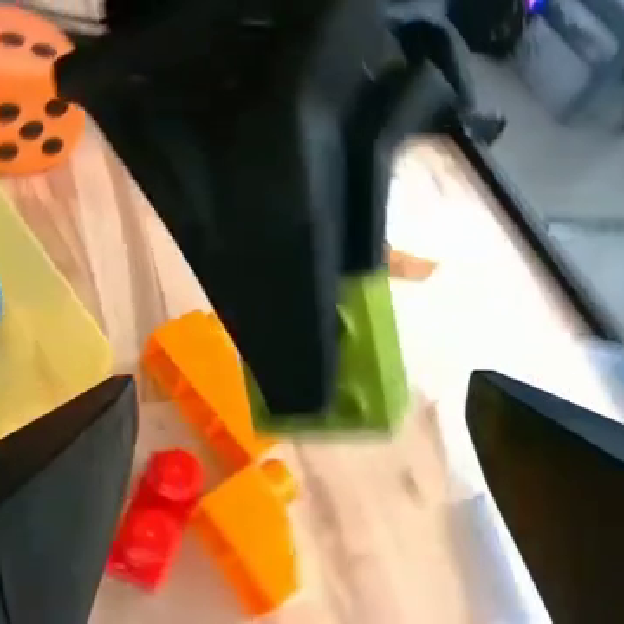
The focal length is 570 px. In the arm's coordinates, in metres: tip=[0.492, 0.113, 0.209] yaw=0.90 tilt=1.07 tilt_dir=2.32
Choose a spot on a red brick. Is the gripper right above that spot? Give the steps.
Red brick: at (151, 510)
Where the gripper would land: (317, 404)
Gap right in the picture: about -0.014 m
Gap up in the picture: about 0.040 m, after correcting for the viewing angle (in raw pixels, the point is below the landing spot)
Picture right, in the arm's axes = (cos(yaw), sin(yaw)) = (cos(0.90), sin(0.90)) = (0.622, 0.783)
Picture up, in the arm's axes = (-sin(yaw), cos(yaw)) = (-0.783, 0.622)
Move = gap right * picture right + gap up * picture up = -0.014 * (0.622, 0.783) + 0.040 * (-0.783, 0.622) = (-0.040, 0.014) m
New position = tip + move = (0.492, 0.113) + (-0.040, 0.014) = (0.452, 0.127) m
Length of the move = sqrt((-0.040)^2 + 0.014^2) = 0.042 m
Lined up (within 0.02 m)? 0.042 >= 0.02, so no
